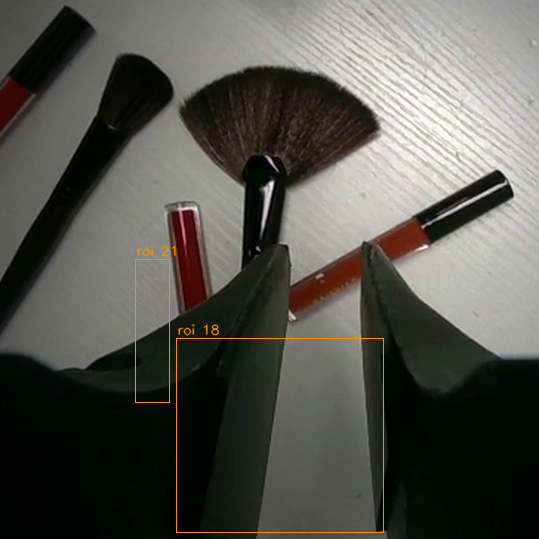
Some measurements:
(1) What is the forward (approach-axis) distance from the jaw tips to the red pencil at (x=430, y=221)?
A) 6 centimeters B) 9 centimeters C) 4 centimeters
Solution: A) 6 centimeters
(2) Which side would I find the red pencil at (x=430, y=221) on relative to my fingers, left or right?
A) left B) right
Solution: B) right
